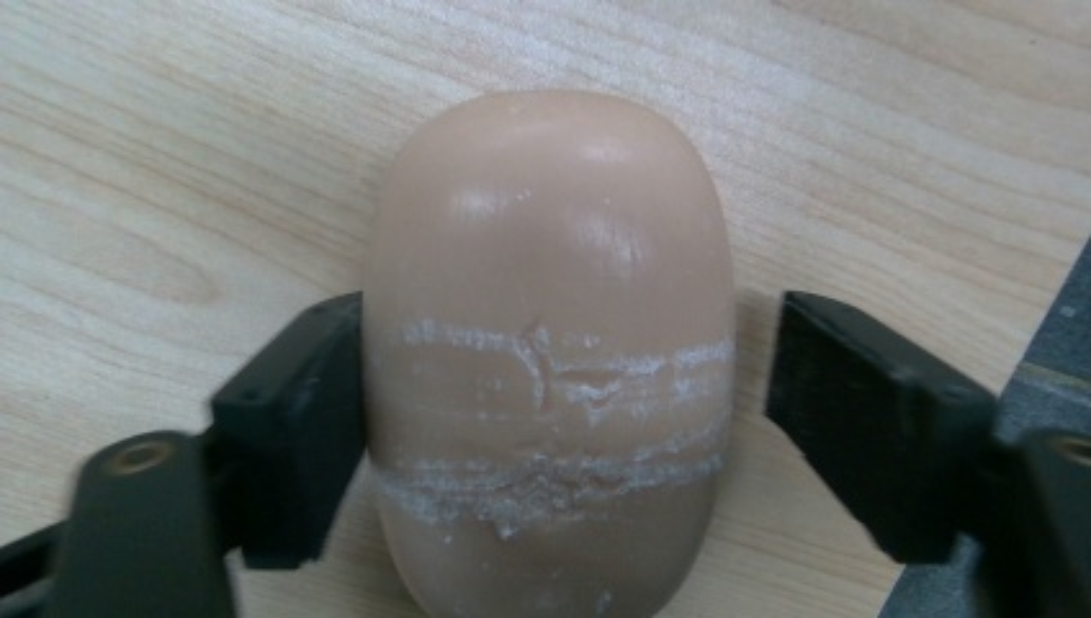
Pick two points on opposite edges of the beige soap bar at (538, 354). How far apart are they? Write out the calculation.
Actual size ≈ 5.1 cm
Edges: (366, 354), (734, 354)
Apparent size = 734 - 366 = 368 px
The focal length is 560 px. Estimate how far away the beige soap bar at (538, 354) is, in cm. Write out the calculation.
Distance from the camera = focal length · actual size / apparent size = 560 · 5.1 / 368 = 7.8 cm
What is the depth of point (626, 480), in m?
0.074
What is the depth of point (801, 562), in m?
0.117
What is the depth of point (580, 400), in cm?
7.2
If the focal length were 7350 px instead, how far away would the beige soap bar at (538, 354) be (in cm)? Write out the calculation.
Distance from the camera = focal length · actual size / apparent size = 7350 · 5.1 / 368 = 101.9 cm
